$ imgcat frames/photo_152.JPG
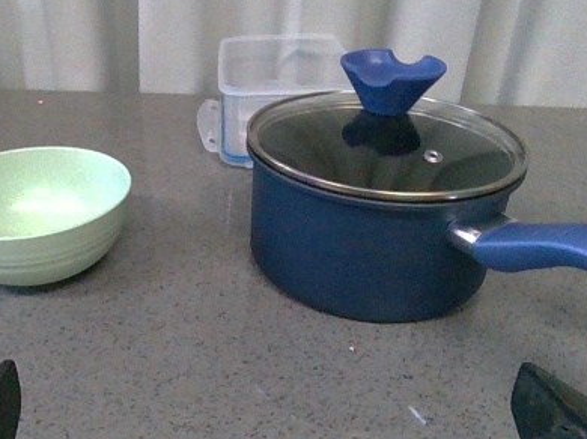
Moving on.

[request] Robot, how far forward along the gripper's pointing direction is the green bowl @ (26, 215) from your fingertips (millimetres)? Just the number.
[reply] 321
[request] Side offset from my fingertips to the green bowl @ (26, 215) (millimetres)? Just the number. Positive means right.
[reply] -142
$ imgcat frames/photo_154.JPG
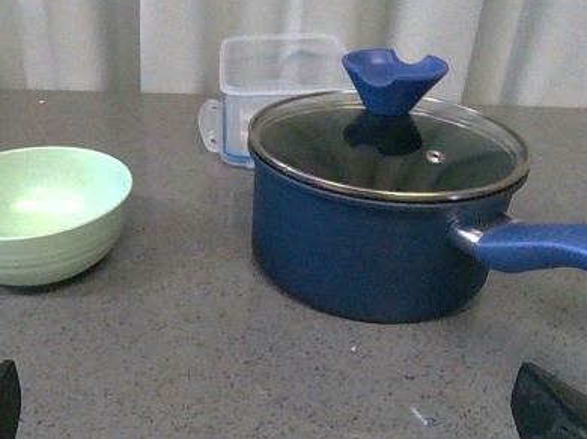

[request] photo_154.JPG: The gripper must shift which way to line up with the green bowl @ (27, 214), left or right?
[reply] left
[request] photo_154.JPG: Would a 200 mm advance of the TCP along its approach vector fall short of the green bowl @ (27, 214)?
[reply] Yes
